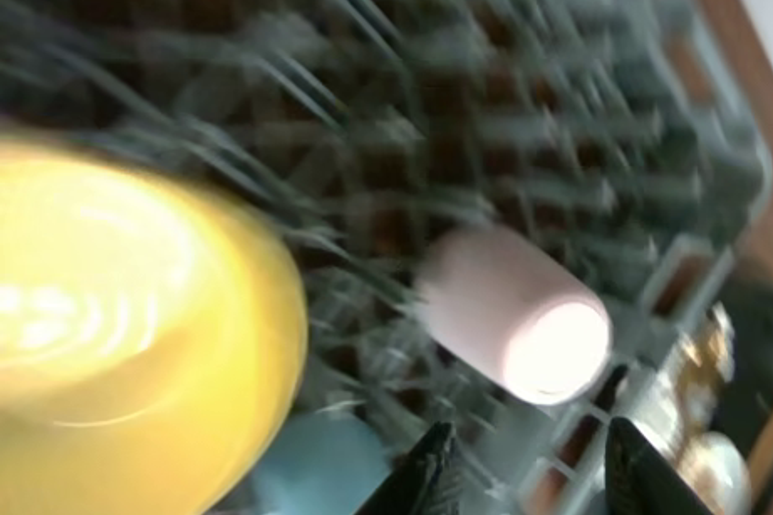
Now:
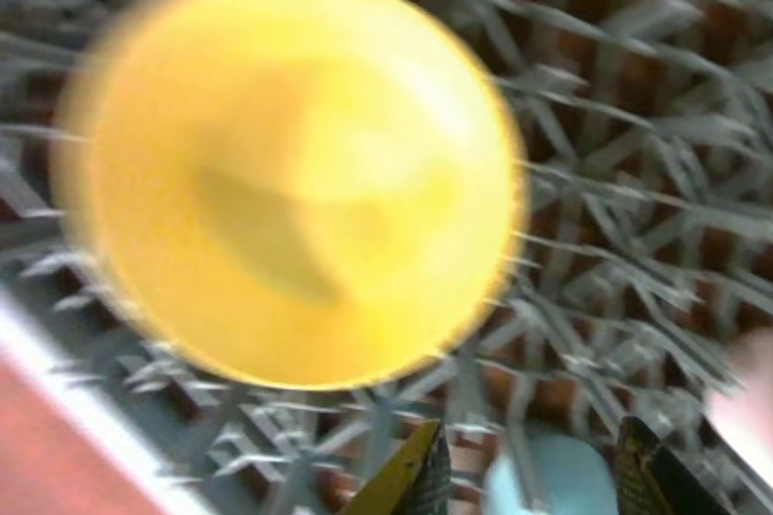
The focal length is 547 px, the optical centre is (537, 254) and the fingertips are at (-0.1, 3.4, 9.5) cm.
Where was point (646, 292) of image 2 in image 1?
[324, 238]
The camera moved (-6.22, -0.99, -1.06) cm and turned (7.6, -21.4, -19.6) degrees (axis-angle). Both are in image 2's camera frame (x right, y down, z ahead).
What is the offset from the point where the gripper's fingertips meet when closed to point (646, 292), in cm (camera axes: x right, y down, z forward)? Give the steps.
In image 1: (324, 238)
Lens distortion: small
With the camera's turn undone = (324, 238) rotated by (-7.6, 21.4, 19.6) degrees = (539, 276)
Shift in x = 539 − 646 = -107 px
Pixels from centre = 539 − 537 = 2 px
Depth = (focal length × move right − pixels from centre × move ahead) ÷ shift = (547 × (-6.22) − 2 × (-1.06)) ÷ (-107) = (-3402.34 − (-2.12)) ÷ (-107) = -3400.22 ÷ (-107) = 31.8 cm
Right of the camera = (x − centre x) × depth ÷ focal length = (646 − 537) × 31.8 ÷ 547 = 6.3 cm
Down from the camera = (y − centre y) × depth ÷ focal length = (292 − 254) × 31.8 ÷ 547 = 2.2 cm
Offset = (right, down, depth) − fingertips = (6.3, 2.2, 31.8) − (-0.1, 3.4, 9.5) = (6.4, -1.2, 22.3) cm
Between the fingers? no
